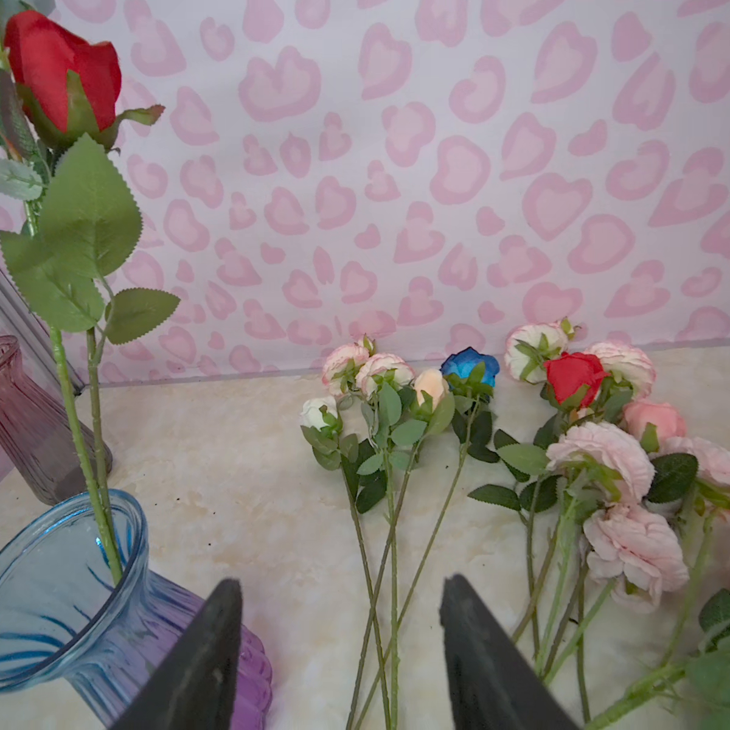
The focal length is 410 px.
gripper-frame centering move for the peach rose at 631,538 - right 22.7cm, then down 16.3cm
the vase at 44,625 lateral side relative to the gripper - left
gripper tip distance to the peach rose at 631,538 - 32.2cm
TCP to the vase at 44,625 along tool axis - 8.7cm
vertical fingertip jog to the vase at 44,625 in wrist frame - down 14.2cm
